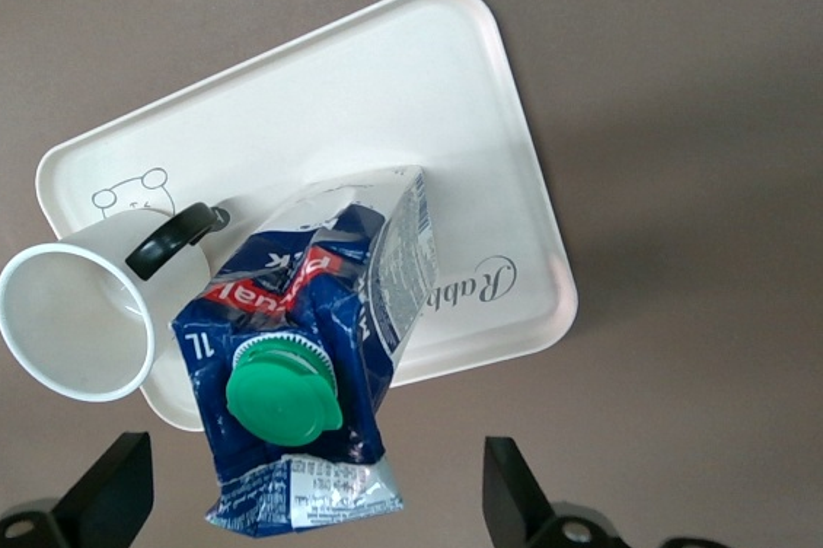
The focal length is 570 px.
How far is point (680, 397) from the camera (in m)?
0.347
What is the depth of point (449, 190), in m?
0.330
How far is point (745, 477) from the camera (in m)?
0.356
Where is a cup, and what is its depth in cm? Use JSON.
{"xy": [86, 302], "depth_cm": 37.0}
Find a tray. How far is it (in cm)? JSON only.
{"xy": [404, 82], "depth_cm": 31.5}
